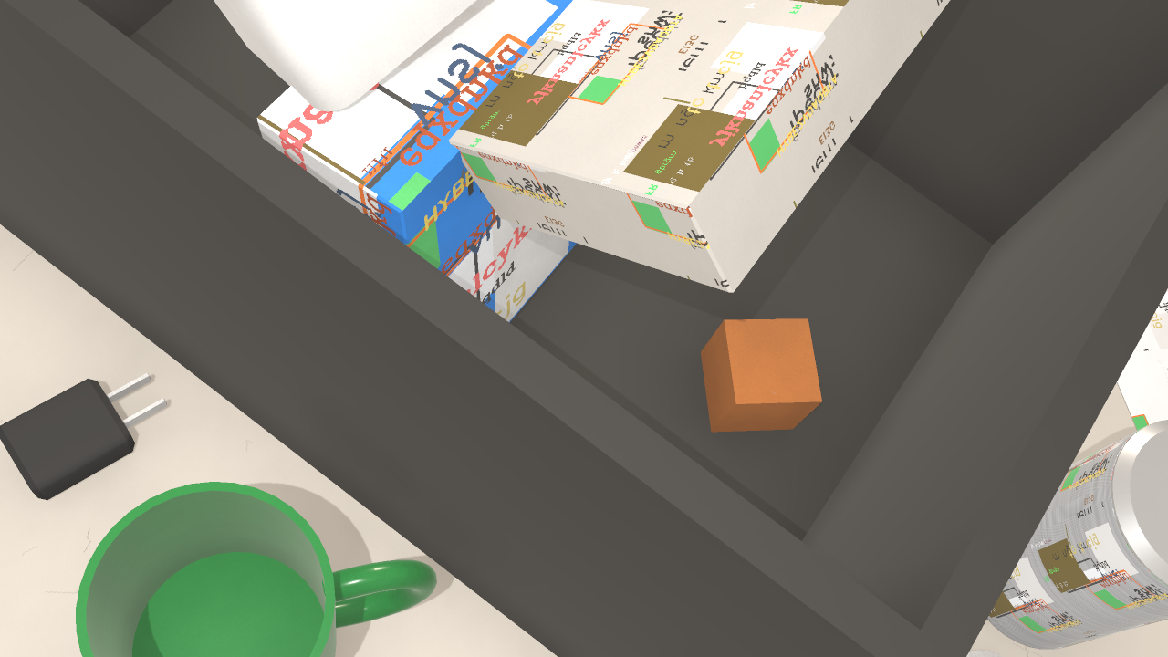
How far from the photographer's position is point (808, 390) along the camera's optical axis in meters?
0.514

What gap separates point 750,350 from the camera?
517 mm

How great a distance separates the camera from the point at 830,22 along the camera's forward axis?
350 mm

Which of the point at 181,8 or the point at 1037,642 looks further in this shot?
the point at 181,8

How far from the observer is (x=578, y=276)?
55.7cm

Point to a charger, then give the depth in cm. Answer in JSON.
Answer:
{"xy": [72, 436], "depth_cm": 47.5}

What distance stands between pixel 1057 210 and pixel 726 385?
153mm

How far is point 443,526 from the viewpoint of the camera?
0.447 m

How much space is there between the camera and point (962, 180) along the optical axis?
58.4 centimetres

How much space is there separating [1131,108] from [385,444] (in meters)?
0.323

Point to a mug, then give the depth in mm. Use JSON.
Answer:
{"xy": [229, 581], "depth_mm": 479}

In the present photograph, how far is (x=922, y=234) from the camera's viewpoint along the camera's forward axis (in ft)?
1.966

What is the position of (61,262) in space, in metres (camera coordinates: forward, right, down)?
(0.505, -0.213, -0.027)

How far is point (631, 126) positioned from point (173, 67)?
29.1 centimetres

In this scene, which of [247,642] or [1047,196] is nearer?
[247,642]

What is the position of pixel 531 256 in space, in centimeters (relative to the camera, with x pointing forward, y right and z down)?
(50.9, -2.2, -2.9)

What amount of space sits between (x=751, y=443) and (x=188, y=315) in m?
0.243

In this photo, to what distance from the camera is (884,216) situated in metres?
0.599
